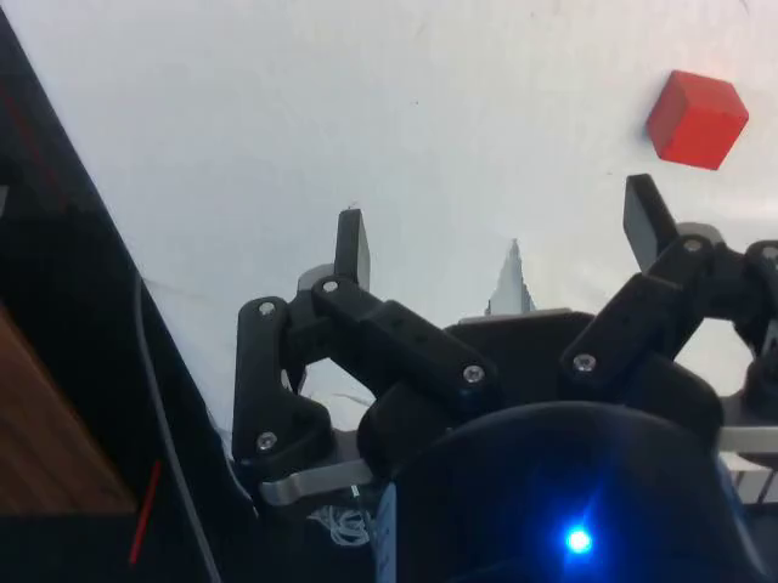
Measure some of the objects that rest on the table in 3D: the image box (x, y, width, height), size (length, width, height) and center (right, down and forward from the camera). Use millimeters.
- red cube: [647, 70, 102, 100], [52, 49, 52], [229, -134, 564] mm

